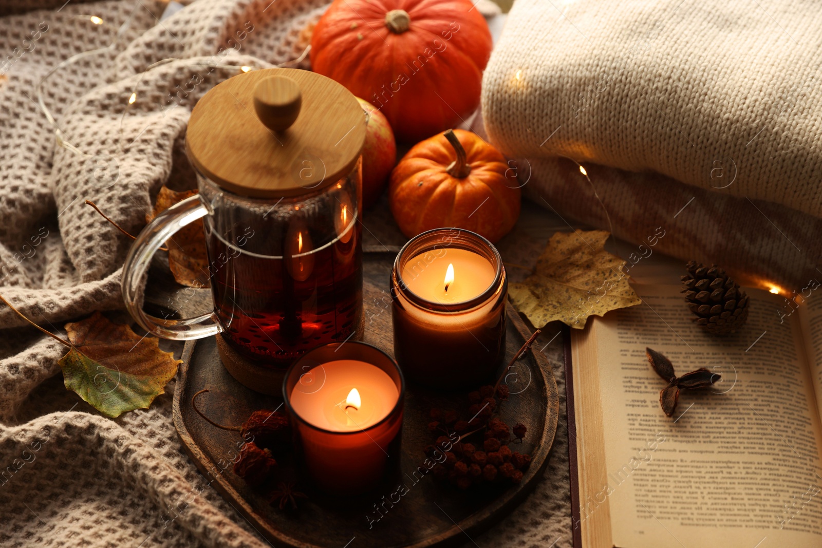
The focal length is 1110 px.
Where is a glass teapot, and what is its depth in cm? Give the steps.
Position in the image: (268, 216)
Opposite edges: (248, 359), (290, 71)
Size in pixels = √((290 - 248)² + (359 - 71)²) = 291 px
True size ≈ 16.3 cm
Depth = focal length × true size / size in pixels = 1110 × 16.3 / 291 = 62.2 cm
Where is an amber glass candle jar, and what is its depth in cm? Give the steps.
Position in the image: (449, 309)
Opposite edges: (447, 228), (450, 388)
Size in pixels = √((450 - 447)² + (388 - 228)²) = 160 px
True size ≈ 9.9 cm
Depth = focal length × true size / size in pixels = 1110 × 9.9 / 160 = 68.7 cm
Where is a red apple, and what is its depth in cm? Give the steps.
Position in the image: (376, 154)
Opposite edges: (372, 205), (376, 107)
Size in pixels = √((376 - 372)² + (205 - 107)²) = 98 px
True size ≈ 7.2 cm
Depth = focal length × true size / size in pixels = 1110 × 7.2 / 98 = 81.6 cm
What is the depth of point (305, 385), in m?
0.638
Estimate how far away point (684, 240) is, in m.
0.784
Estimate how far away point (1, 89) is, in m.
0.822
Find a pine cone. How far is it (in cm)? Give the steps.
Position in the image: (714, 299)
Opposite edges: (688, 263), (736, 328)
Size in pixels = √((736 - 688)² + (328 - 263)²) = 81 px
True size ≈ 5.4 cm
Depth = focal length × true size / size in pixels = 1110 × 5.4 / 81 = 74.0 cm
